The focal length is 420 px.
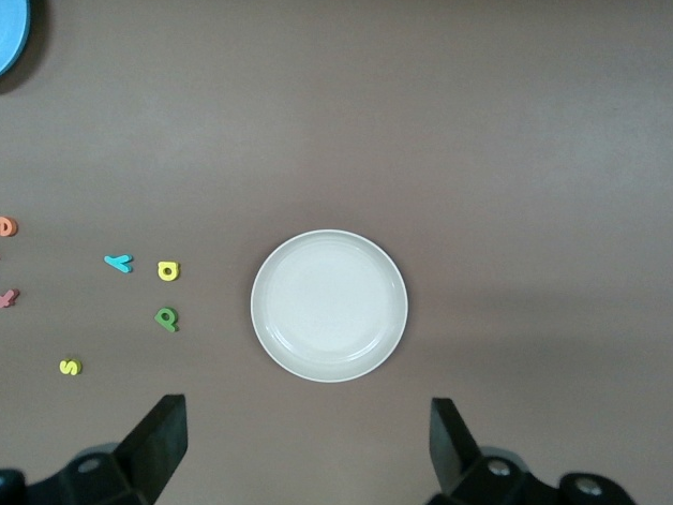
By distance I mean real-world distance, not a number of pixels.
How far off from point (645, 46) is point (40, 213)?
791 mm

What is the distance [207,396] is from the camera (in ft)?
1.88

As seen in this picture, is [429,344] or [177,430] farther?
[429,344]

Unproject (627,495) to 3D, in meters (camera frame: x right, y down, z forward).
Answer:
(0.065, 0.054, 0.091)

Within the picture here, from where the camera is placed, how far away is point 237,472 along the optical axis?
586 millimetres

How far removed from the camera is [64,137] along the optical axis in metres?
0.53

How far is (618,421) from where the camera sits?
1.820 feet

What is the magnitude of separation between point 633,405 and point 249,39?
695 millimetres

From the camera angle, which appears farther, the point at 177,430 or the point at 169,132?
the point at 169,132

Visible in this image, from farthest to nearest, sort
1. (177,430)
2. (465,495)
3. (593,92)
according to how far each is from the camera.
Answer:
1. (593,92)
2. (177,430)
3. (465,495)

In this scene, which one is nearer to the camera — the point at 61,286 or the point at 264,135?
the point at 264,135

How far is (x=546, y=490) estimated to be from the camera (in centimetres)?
10.2

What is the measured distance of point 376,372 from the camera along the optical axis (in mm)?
559

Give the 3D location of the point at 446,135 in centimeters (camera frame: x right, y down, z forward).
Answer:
(13.7, -14.5, 51.6)

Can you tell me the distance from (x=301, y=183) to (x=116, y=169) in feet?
0.79

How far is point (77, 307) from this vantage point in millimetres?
562

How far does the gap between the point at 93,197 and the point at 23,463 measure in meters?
0.41

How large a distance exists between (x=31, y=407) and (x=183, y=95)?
0.49m

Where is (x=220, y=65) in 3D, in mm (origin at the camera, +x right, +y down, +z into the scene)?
(-144, -232, 515)

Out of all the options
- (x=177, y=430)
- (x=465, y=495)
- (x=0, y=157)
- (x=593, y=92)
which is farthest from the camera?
(x=0, y=157)

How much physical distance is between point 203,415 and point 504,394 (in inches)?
16.38

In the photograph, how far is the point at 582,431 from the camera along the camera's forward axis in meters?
0.56

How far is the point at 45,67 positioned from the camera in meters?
0.52
